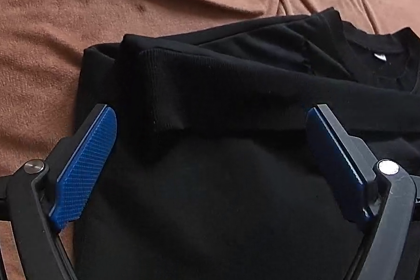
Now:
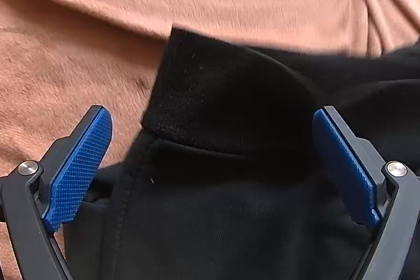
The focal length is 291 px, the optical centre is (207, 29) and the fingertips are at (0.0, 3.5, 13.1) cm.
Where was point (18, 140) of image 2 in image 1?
[48, 30]
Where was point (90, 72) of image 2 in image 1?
out of view
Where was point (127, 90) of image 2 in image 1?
[131, 10]
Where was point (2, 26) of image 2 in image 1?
out of view
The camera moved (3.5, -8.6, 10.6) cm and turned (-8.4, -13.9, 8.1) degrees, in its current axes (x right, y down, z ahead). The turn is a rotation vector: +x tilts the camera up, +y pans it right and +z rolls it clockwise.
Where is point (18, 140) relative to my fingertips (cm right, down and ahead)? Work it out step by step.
Match in image 1: (48, 30)
Lens distortion: too large to triangulate
Depth by eye ≈ 14.0 cm
Right of the camera ≈ -11.5 cm
Down from the camera ≈ 6.8 cm
Offset = (right, down, depth) - fingertips = (-11.5, 6.8, 14.0) - (0.0, 3.5, 13.1) = (-11.5, 3.3, 0.9) cm
Would the fingertips close on that exact spot? no
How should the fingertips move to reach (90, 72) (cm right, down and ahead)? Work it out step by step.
Match in image 1: out of view, so can't triangulate
Depth by eye ≈ 16.4 cm
Right of the camera ≈ -7.1 cm
Down from the camera ≈ 2.6 cm
Offset = (right, down, depth) - fingertips = (-7.1, 2.6, 16.4) - (0.0, 3.5, 13.1) = (-7.1, -0.9, 3.3) cm
Would the fingertips close on that exact spot? no
